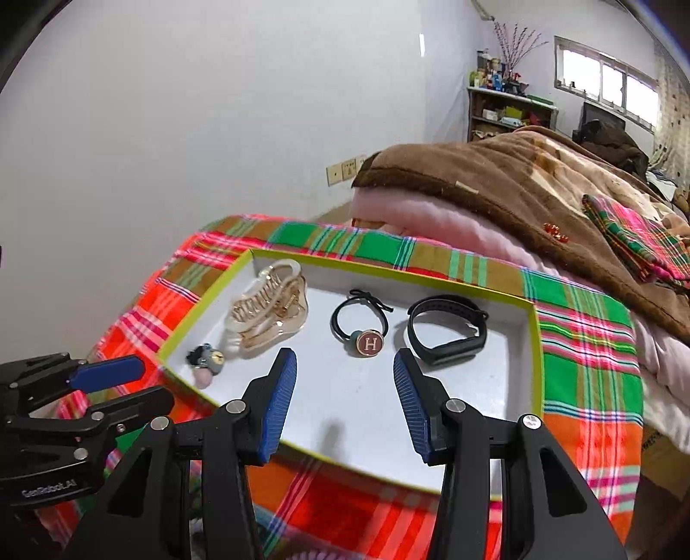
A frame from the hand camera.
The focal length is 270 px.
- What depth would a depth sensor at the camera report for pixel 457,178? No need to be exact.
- 381 mm from the camera.
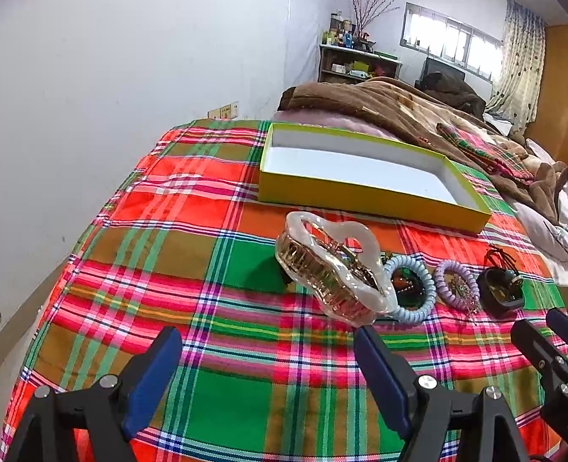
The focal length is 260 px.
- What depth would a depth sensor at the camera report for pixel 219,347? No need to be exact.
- 140 mm from the camera.
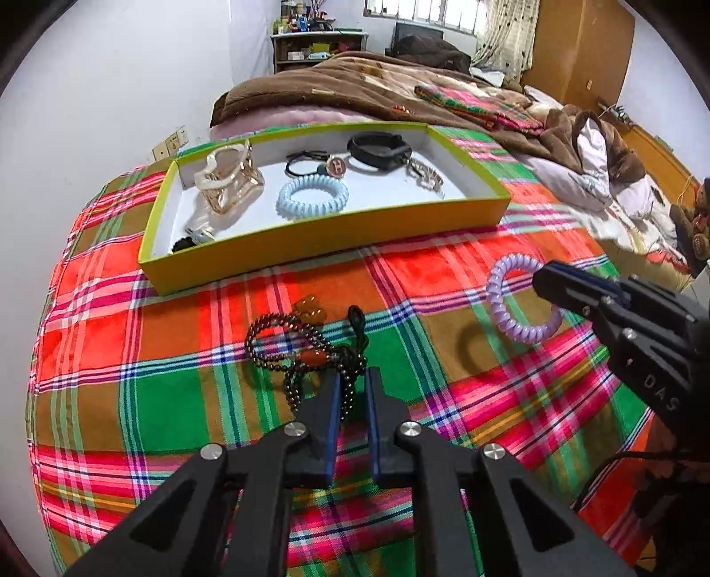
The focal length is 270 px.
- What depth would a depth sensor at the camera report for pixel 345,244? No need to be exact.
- 173 mm from the camera.
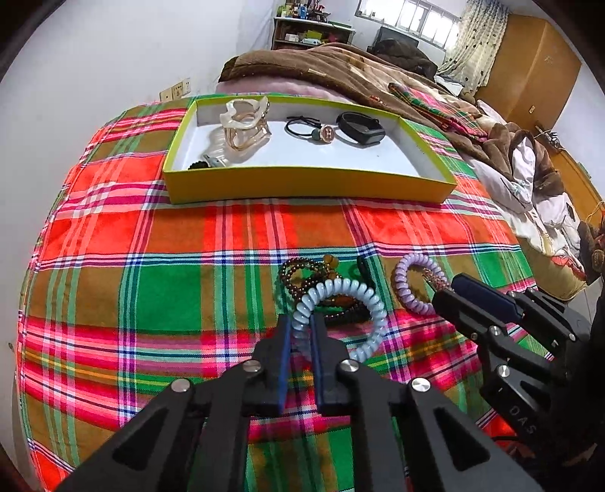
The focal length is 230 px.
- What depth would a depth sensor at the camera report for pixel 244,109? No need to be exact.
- 210 mm from the camera.
